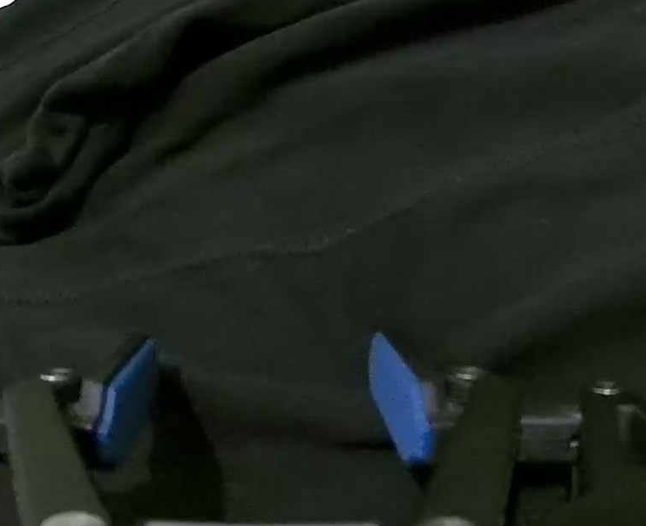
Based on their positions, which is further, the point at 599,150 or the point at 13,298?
the point at 13,298

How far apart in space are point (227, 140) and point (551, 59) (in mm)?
107

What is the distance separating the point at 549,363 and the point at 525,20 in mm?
121

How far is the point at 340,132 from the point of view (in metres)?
0.189

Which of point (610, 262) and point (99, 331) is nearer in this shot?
point (610, 262)

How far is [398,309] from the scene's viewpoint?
155 mm

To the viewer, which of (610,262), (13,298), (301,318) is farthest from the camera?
(13,298)

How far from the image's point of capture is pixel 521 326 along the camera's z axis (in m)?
0.130

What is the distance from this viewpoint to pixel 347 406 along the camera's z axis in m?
0.133

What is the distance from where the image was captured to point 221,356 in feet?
0.496

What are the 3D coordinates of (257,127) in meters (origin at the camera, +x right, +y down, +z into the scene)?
(-0.021, -0.044, 0.203)

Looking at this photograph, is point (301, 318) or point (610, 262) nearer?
point (610, 262)

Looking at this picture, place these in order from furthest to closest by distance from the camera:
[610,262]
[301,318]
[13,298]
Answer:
[13,298] > [301,318] > [610,262]

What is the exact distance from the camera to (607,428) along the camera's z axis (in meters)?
0.080

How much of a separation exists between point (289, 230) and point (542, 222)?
69 mm

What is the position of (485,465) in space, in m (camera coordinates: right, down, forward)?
(0.020, 0.025, 0.072)

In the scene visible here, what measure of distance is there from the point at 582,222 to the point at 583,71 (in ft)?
0.165

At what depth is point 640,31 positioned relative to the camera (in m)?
0.167

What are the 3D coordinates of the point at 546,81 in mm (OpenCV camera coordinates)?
(66, -51, 171)

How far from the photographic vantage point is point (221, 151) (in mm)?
204

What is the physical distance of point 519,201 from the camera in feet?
0.509

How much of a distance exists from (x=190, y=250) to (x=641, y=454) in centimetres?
13.8

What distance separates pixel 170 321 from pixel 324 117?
0.261ft
